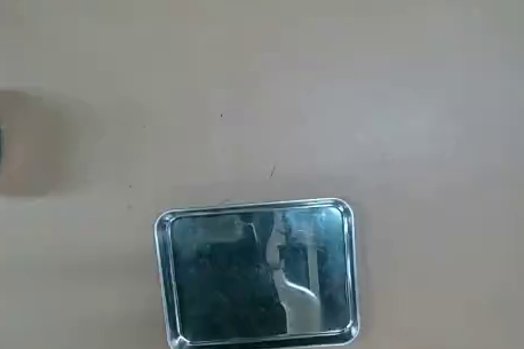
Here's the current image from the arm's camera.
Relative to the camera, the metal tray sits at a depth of 61.1 cm.
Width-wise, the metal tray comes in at 26.8 cm.
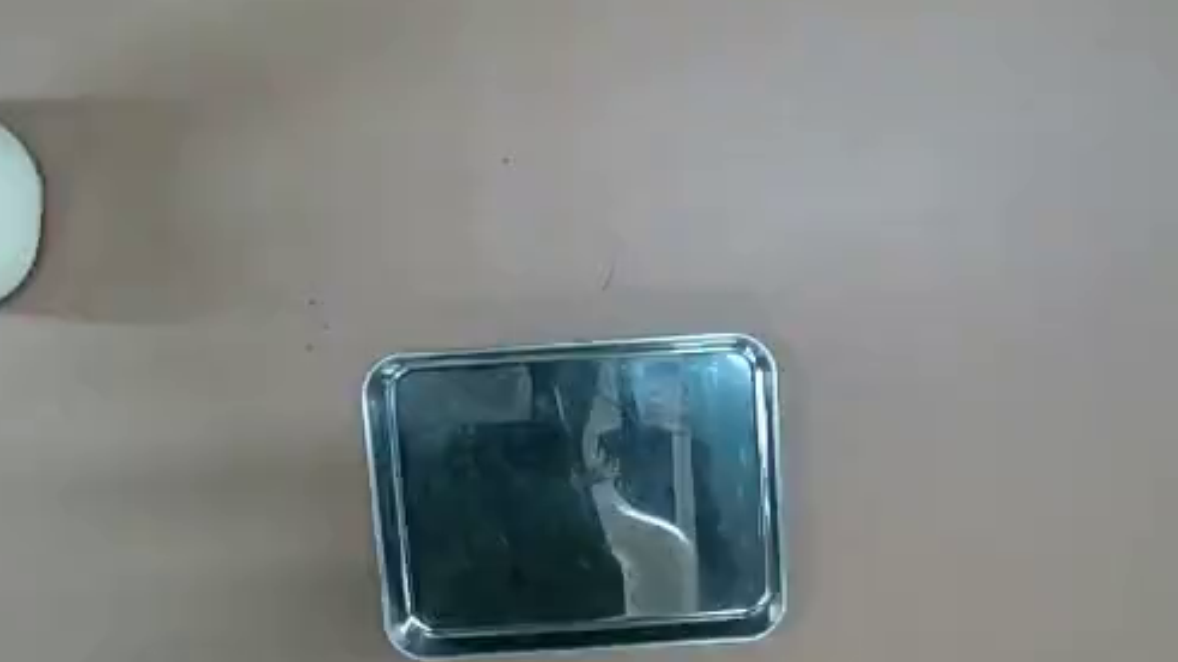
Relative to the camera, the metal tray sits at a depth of 61.5 cm.
